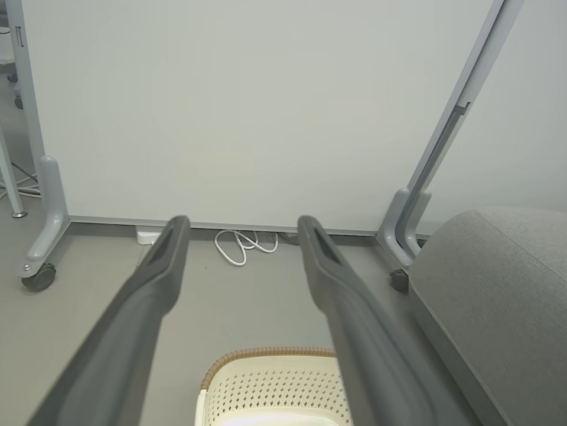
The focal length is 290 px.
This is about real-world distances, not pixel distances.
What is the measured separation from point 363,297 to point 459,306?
2.047 ft

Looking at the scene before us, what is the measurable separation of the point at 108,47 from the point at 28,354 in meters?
0.61

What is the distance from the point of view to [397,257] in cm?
89.8

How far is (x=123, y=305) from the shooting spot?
0.07 m

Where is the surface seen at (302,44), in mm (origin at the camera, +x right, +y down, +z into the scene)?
(41, -359, 606)

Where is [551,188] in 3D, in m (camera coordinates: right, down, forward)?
(0.899, -0.083, 1.021)

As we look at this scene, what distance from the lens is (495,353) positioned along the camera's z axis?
50.7cm

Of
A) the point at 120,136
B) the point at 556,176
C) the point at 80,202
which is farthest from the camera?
the point at 556,176

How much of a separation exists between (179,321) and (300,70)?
617 mm

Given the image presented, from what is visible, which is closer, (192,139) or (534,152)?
(192,139)

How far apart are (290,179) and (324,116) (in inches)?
7.27

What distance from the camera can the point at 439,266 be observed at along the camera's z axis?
2.114ft

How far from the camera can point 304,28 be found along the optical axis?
0.59m

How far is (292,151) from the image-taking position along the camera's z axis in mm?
741

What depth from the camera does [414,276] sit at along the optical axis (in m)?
0.72

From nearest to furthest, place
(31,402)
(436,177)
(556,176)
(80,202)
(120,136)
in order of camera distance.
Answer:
(31,402), (120,136), (80,202), (436,177), (556,176)

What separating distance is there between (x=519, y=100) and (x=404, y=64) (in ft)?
1.22

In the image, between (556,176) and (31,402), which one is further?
(556,176)

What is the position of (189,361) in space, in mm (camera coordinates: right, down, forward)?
(-183, 292, 554)

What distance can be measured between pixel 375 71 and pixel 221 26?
36.3 cm

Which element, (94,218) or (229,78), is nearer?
(229,78)

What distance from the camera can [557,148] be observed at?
3.027 ft

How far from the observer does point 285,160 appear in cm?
75.2
